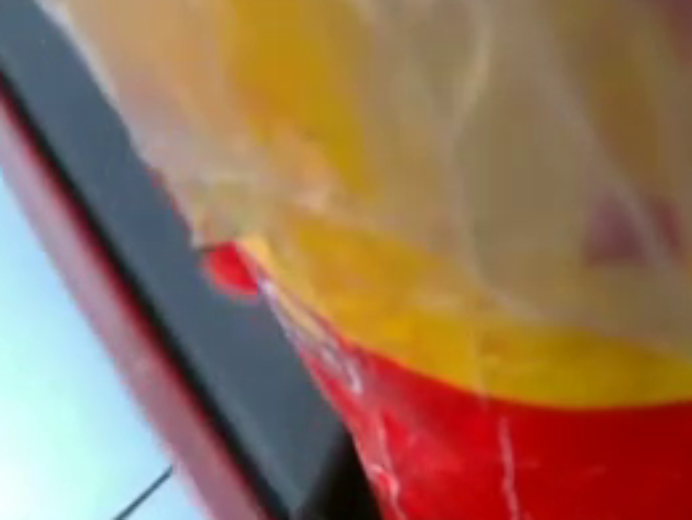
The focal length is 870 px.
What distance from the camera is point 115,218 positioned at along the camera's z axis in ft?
1.236

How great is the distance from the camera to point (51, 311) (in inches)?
64.34

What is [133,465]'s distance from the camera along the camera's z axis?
4.626ft

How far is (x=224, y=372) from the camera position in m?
0.320

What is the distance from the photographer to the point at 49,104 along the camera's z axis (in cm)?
42.8

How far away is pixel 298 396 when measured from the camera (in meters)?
0.306

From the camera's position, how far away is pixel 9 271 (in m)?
1.721
